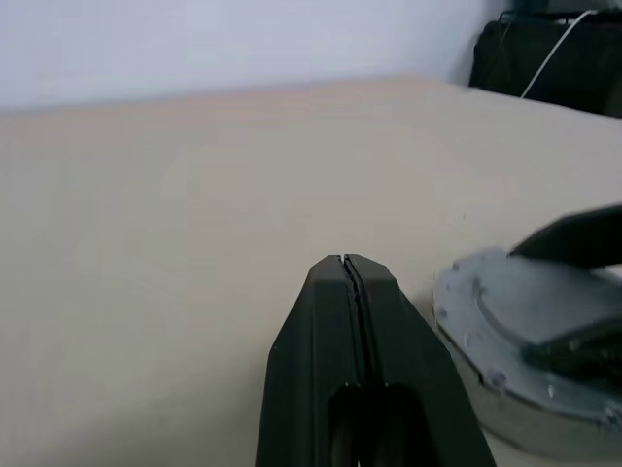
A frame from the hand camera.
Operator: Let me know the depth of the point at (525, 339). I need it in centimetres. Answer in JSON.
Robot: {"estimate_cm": 13.7}
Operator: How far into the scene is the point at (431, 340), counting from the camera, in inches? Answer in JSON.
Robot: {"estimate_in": 2.6}
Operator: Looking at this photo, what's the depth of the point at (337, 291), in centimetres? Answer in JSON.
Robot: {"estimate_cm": 7.5}
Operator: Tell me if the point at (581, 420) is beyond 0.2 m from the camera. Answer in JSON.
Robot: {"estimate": false}
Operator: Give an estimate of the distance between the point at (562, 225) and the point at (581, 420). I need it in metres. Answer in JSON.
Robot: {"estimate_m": 0.084}
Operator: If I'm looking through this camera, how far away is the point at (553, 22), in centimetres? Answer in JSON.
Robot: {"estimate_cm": 81.4}
